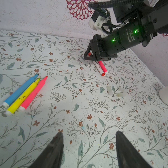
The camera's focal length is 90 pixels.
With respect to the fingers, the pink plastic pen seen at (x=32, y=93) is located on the left.
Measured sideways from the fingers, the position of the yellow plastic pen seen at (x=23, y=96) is 6.9 inches left.
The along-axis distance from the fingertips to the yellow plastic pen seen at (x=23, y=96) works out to 5.9 inches.
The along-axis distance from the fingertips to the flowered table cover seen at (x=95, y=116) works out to 6.4 inches.
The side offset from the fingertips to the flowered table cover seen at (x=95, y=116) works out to 0.7 inches right.
